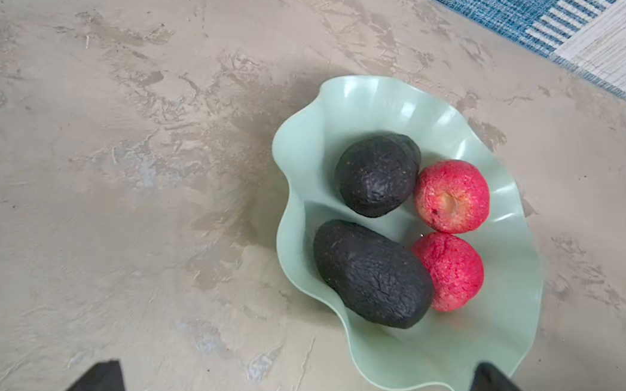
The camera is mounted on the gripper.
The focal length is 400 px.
Query: Depth reading at the bowl at pixel column 511, row 356?
Result: approx. 11.3 in
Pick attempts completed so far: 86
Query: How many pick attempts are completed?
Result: 86 pick attempts
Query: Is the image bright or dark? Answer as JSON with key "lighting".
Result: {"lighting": "bright"}
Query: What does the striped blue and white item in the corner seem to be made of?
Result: Woven fabric
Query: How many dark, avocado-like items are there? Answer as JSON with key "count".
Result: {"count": 2}
Query: Now determine: point column 360, row 378 or point column 84, row 284, which is farther from the camera?
Result: point column 360, row 378
Query: Point column 170, row 100 closer than 30 in to the lens?
Result: yes
